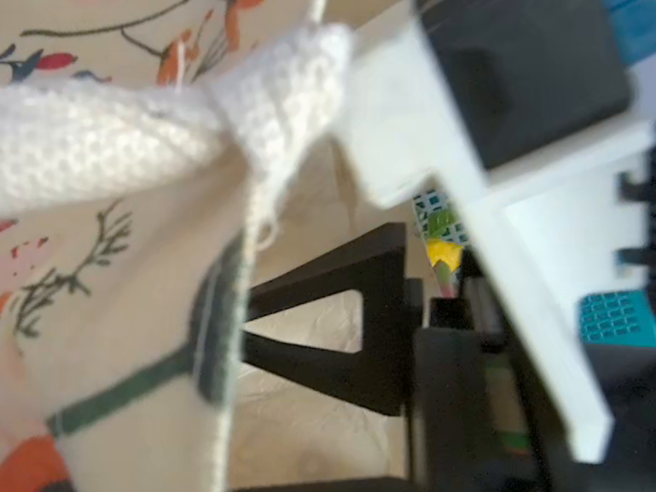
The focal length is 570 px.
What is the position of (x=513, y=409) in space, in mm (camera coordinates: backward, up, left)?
(-129, -31, -35)

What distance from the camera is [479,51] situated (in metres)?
0.102

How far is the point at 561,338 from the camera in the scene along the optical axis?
4.75 inches

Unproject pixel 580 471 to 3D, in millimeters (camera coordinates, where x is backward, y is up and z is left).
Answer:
(-115, -37, -42)

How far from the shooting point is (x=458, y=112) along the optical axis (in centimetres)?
10.5

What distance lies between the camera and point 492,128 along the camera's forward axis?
0.106 metres

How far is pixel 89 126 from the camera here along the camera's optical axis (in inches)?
2.48

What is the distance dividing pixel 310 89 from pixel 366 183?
0.041 meters

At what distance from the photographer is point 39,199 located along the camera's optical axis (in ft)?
0.210

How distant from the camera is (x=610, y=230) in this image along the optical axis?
0.127 meters

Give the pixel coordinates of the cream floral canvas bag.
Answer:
(20, 384)

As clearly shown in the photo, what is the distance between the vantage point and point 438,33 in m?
0.101
